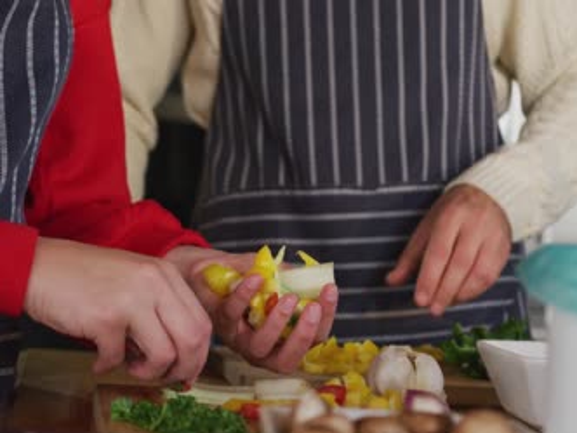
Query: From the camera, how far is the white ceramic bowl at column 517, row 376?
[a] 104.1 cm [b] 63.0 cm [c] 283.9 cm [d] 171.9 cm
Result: [d] 171.9 cm
